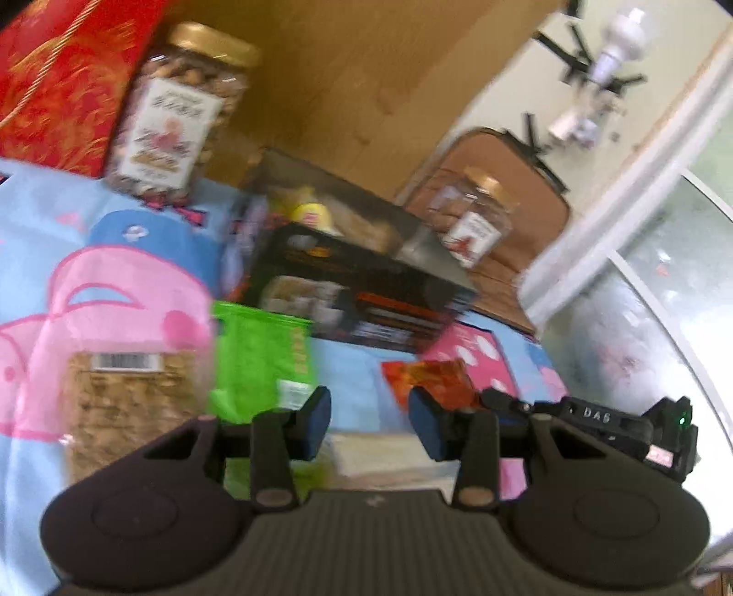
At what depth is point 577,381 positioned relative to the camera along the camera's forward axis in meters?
0.612

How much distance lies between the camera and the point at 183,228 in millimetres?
243

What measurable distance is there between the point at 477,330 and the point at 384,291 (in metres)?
0.254

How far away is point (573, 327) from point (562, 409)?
0.525 metres

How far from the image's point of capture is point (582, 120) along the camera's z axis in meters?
0.387

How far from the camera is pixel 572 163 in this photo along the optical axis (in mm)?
527

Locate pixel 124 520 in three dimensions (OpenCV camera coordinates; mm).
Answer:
(-47, 39, 42)

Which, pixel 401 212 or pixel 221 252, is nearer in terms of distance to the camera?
pixel 221 252

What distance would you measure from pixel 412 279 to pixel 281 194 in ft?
0.466

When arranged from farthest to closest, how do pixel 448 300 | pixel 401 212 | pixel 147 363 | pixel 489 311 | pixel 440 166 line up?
pixel 489 311
pixel 440 166
pixel 401 212
pixel 448 300
pixel 147 363

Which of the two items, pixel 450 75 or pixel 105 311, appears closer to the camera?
pixel 105 311

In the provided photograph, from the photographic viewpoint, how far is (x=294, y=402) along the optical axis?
0.183 meters

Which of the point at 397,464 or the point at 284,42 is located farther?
the point at 284,42

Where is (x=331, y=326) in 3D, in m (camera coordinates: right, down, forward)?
(-0.032, 0.009, 0.250)

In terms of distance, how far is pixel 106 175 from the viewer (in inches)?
8.16

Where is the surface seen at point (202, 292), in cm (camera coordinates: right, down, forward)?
(-11.8, -1.5, 21.2)

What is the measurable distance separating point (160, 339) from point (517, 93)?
53.7 cm

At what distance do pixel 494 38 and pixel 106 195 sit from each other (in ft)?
1.580

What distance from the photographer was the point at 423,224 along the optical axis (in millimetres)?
368

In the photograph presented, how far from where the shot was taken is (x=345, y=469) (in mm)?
160

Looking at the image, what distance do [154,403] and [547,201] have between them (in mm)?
661

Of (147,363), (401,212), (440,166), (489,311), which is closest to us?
(147,363)

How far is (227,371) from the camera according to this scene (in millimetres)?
171
